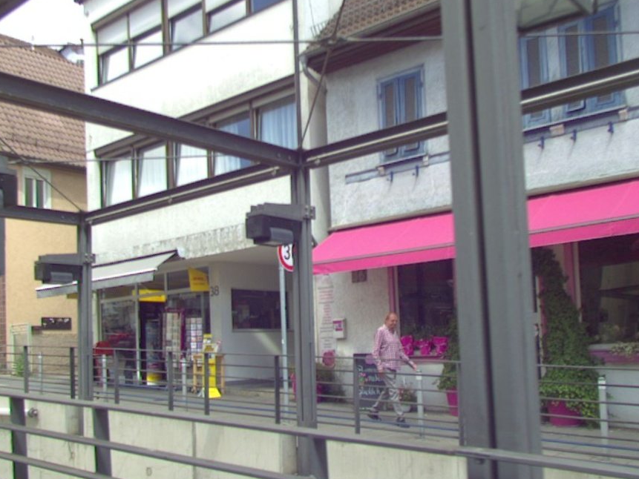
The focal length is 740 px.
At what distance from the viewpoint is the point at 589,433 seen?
10139 millimetres

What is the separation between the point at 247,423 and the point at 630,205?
20.6 feet

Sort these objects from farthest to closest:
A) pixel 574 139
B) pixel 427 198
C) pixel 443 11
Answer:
pixel 427 198 > pixel 574 139 > pixel 443 11

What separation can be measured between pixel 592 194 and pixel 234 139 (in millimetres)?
7348

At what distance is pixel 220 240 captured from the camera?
15.1 meters

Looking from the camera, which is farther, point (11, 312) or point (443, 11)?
point (11, 312)

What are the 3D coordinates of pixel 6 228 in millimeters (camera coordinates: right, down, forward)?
(-9764, -322, 22624)

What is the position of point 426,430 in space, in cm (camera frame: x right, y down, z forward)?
(154, 268, 1063)

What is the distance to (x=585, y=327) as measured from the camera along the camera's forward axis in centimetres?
1120

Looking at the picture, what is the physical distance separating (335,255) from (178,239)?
4.63 m

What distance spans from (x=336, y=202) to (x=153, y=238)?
5656mm

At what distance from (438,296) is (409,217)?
3136mm

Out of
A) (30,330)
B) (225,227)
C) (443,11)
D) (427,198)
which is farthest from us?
(30,330)

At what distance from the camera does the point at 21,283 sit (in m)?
22.7

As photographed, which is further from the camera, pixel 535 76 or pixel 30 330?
pixel 30 330

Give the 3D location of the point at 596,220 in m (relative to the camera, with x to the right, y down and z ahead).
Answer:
(3.60, -0.23, 9.97)

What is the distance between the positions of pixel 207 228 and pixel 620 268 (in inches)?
374

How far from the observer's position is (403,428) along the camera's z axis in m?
10.7

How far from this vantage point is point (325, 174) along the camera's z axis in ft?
50.3

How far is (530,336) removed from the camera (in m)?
14.8

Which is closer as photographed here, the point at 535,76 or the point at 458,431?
the point at 535,76

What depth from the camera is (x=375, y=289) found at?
1385cm

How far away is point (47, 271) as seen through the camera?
282 inches
